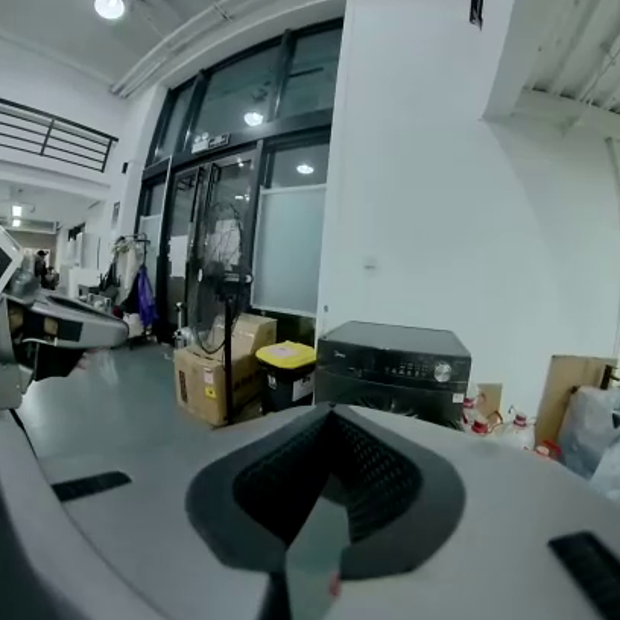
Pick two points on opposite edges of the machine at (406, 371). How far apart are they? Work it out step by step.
Actual span ≈ 59.6 cm
Edges: (316, 357), (468, 382)
Span in pixels = √((468 − 316)² + (382 − 357)²) = 154 px
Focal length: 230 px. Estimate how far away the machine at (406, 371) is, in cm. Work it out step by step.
Distance from the camera = focal length × actual span ÷ span in pixels = 230 × 59.6 ÷ 154 = 89.0 cm
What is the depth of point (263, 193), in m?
2.34
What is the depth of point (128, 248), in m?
2.58
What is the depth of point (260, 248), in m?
2.36
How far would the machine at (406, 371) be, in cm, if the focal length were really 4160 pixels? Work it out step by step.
Distance from the camera = focal length × actual span ÷ span in pixels = 4160 × 59.6 ÷ 154 = 1610.0 cm
